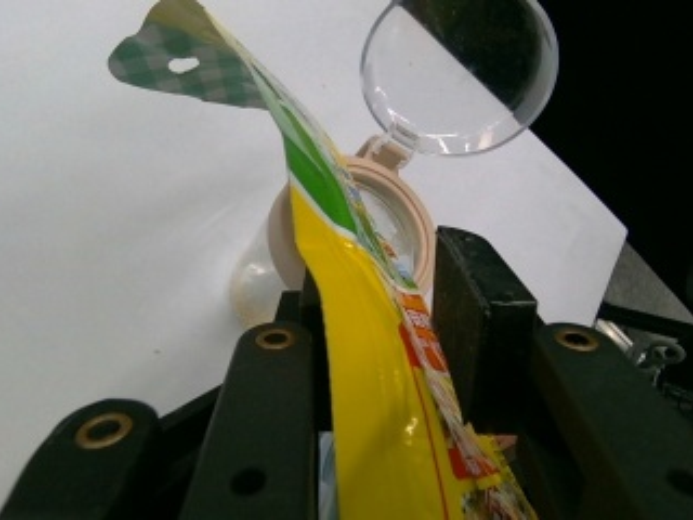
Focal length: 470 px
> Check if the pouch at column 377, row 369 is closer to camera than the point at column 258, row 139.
Yes.
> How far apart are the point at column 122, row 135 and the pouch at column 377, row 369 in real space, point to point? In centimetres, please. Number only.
26.0
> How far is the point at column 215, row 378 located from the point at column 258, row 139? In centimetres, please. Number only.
16.1
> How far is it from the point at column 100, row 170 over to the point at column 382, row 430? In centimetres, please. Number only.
25.4
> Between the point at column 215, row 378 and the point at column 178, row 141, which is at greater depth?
point at column 178, row 141
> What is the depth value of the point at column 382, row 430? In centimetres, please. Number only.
7.1
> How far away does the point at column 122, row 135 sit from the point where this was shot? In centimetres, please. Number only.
27.9
